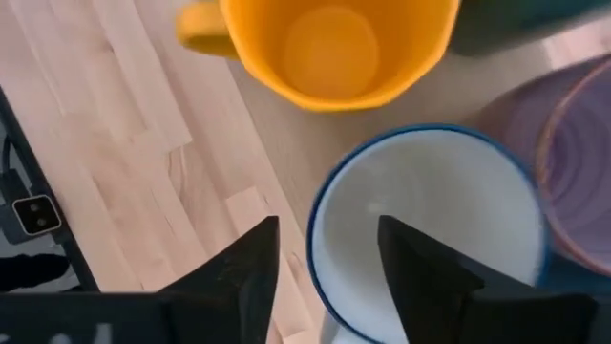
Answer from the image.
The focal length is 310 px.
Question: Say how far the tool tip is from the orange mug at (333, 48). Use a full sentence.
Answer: Right now, the orange mug at (333, 48) is 12.9 cm from the gripper tips.

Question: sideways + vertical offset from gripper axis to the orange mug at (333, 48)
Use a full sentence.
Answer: Aligning the claw with the orange mug at (333, 48) in the end effector's frame takes 0.9 cm to the right and 6.1 cm up.

